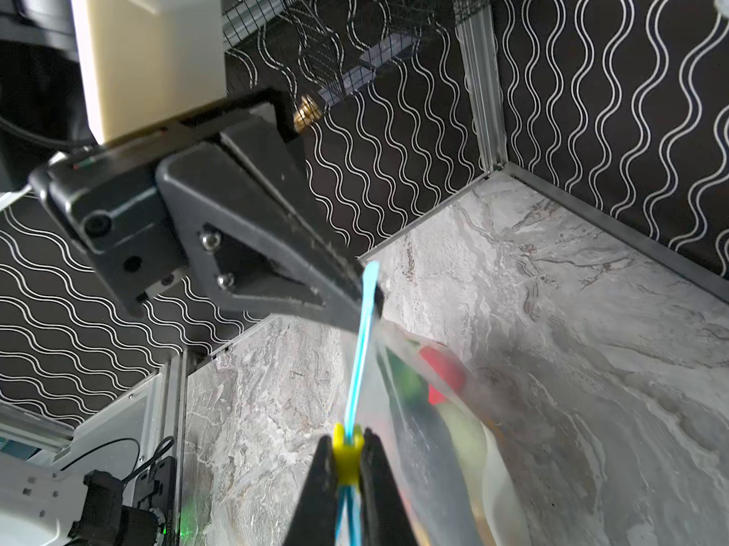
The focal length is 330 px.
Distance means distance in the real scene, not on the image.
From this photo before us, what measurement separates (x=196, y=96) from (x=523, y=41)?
522 millimetres

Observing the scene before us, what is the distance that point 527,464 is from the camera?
0.348 meters

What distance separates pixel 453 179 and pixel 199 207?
0.647 m

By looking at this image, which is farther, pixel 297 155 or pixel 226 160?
pixel 297 155

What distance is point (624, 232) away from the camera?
0.470 meters

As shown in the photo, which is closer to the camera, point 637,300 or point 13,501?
point 13,501

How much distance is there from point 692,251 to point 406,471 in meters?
0.462

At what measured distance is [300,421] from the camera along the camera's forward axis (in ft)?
1.563

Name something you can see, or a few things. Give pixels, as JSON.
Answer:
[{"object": "red tomato", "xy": [442, 369]}, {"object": "zipper", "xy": [363, 337]}]

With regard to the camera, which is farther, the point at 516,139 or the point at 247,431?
the point at 516,139

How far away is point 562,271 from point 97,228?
50.0 cm

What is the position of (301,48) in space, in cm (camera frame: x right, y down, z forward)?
(-9.0, -29.4, 45.0)

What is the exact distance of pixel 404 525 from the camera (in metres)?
0.065

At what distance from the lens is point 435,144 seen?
0.623m

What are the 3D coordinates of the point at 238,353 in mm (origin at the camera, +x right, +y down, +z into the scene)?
(-239, 140, 608)

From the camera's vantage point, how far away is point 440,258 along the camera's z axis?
0.555m

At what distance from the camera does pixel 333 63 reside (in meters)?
0.477

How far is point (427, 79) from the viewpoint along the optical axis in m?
0.551
